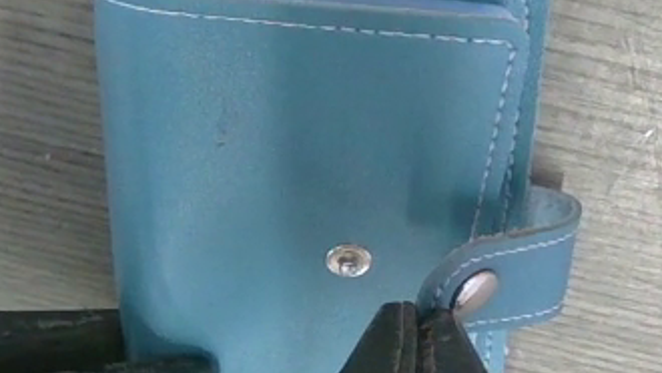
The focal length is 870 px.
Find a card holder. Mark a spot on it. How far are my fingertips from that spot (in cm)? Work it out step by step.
Where the fingertips would meet: at (413, 328), depth ≈ 14.9 cm
Card holder: at (319, 83), depth ≈ 14.6 cm
Forward = object depth - fingertip depth = 14.6 - 14.9 = -0.3 cm
Right of the fingertips ≈ -1.6 cm
Down from the fingertips ≈ -4.2 cm
Distance = sqrt(forward^2 + right^2 + down^2) = sqrt((-0.3)^2 + (-1.6)^2 + (-4.2)^2) = 4.5 cm
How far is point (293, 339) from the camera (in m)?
0.174
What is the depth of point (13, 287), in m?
0.189
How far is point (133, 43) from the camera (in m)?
0.142
